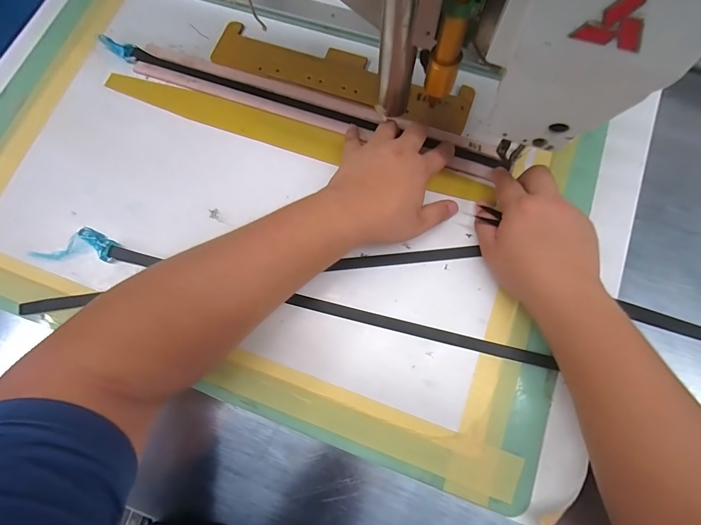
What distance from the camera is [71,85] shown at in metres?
0.440

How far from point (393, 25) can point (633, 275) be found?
0.335m

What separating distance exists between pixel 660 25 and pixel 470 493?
1.185 feet

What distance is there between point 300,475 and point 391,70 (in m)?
0.377

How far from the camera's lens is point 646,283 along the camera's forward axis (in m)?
0.357

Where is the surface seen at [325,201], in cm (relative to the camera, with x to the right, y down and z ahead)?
(-2.2, -5.3, 30.3)

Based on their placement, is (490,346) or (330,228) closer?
(330,228)

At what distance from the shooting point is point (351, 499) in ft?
1.055

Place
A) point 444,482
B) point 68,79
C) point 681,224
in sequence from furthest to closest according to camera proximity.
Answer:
point 68,79, point 681,224, point 444,482

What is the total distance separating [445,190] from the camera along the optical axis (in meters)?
0.397

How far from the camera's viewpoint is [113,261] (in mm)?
379

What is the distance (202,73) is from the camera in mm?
432

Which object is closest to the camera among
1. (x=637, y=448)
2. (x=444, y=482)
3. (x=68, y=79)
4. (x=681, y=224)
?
(x=637, y=448)

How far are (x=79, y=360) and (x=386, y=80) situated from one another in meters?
0.322

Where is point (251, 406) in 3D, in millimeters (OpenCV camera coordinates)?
(-94, 138, 337)

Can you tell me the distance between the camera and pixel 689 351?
342mm

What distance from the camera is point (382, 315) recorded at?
0.358 m

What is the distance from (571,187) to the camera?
0.388 m

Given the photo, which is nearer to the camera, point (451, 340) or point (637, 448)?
point (637, 448)

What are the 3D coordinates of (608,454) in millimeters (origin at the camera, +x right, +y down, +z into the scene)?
(198, 148, 271)

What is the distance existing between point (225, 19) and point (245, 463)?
0.522m

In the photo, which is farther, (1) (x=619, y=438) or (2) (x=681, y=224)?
(2) (x=681, y=224)

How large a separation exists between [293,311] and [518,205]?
23.7 cm
